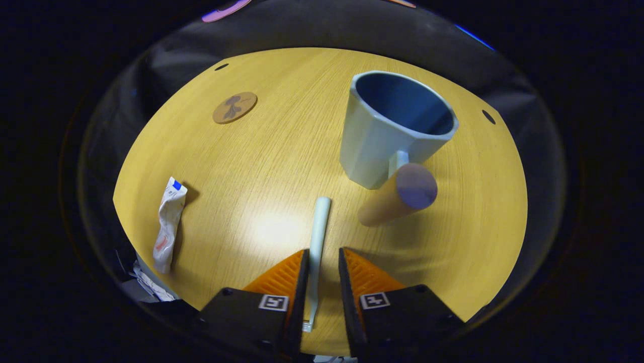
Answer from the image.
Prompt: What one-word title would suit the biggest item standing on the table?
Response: Mug

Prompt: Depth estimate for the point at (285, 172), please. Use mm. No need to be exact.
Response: 173 mm

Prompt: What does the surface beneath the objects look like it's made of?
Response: Light, yellowish wood

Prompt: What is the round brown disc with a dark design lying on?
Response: The wooden table

